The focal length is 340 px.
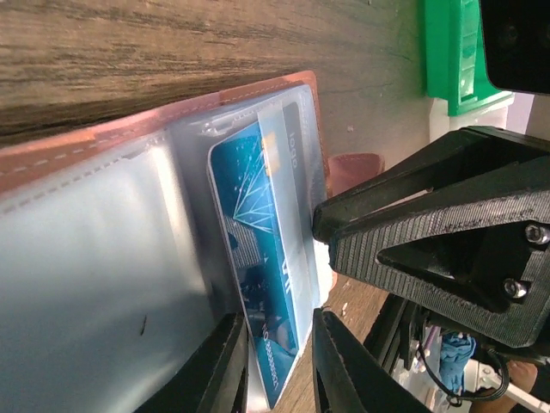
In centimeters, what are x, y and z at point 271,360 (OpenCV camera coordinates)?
(-0.2, 5.0, 11.1)

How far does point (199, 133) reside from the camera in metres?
0.08

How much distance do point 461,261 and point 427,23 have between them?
273 millimetres

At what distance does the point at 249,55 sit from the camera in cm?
10.6

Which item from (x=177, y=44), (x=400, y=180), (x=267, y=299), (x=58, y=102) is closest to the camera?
(x=58, y=102)

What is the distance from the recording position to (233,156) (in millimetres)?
87

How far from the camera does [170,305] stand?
76 millimetres

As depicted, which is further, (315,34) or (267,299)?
(315,34)

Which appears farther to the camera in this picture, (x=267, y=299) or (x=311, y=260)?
(x=311, y=260)

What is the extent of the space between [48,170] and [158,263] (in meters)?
0.03

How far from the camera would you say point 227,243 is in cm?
8.8

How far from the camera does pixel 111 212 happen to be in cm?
6.2

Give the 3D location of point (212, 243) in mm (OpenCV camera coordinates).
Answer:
(-17, 8, 85)

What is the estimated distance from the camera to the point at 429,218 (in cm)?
10.4

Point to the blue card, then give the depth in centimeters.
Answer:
(253, 224), 9.6 centimeters

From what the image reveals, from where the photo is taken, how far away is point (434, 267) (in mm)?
128

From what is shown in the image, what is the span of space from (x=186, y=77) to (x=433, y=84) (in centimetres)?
33.2

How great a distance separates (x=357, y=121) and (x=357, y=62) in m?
0.03
